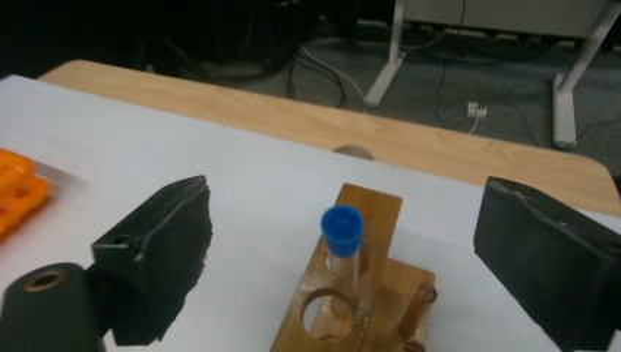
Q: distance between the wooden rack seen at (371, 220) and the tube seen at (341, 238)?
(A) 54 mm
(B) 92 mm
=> A
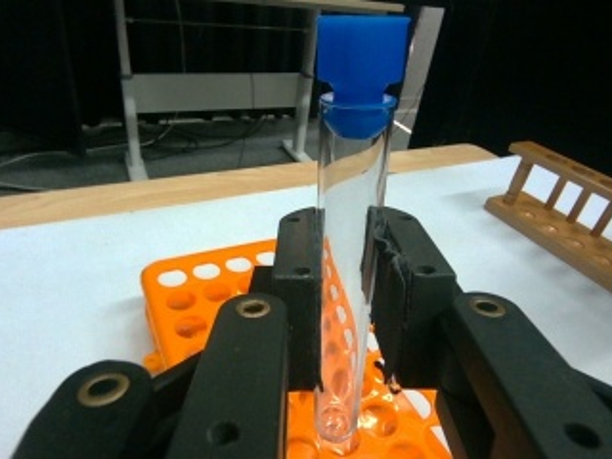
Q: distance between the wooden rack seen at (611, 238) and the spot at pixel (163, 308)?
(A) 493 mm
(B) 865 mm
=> A
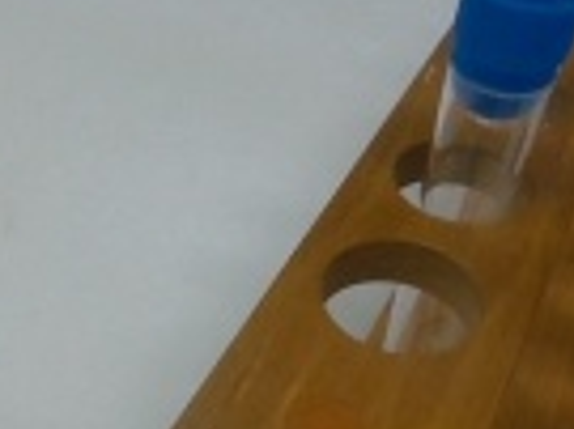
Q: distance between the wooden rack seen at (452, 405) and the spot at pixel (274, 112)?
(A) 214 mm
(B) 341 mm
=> A
